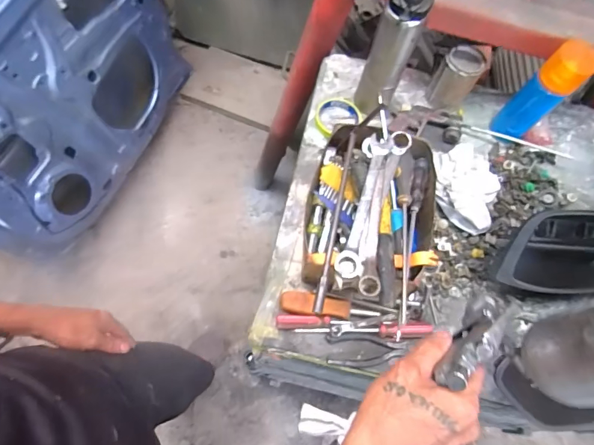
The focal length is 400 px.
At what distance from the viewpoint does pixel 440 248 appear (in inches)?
26.34

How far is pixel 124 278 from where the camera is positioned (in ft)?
4.456

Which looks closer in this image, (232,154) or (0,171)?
(0,171)

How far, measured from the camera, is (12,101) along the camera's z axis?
3.397 ft

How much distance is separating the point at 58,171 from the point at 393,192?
1.035 m

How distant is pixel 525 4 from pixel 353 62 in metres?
0.304

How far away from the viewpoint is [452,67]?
705mm

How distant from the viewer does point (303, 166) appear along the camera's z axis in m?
0.725

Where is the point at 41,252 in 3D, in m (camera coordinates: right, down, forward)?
(-0.816, 0.095, 1.265)

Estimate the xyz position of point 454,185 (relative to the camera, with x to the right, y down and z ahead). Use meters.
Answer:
(0.262, -0.062, 0.661)

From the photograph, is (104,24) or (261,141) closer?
(104,24)

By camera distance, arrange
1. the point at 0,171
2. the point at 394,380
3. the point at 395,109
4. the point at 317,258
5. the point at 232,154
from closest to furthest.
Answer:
the point at 394,380 < the point at 317,258 < the point at 395,109 < the point at 0,171 < the point at 232,154

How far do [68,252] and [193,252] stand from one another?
424 millimetres

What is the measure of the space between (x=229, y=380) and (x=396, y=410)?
1.057 m

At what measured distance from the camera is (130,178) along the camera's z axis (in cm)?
148.2

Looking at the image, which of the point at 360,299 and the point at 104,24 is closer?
the point at 360,299

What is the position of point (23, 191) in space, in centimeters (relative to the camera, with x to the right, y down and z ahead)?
(-75.7, -8.6, 109.8)

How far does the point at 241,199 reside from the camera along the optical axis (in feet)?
4.933

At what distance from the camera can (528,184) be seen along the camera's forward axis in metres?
0.720

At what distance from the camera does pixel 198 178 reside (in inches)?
60.42

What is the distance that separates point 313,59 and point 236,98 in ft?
2.462

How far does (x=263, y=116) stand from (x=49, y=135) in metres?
0.737

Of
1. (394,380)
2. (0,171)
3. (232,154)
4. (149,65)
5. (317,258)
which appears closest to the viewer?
(394,380)
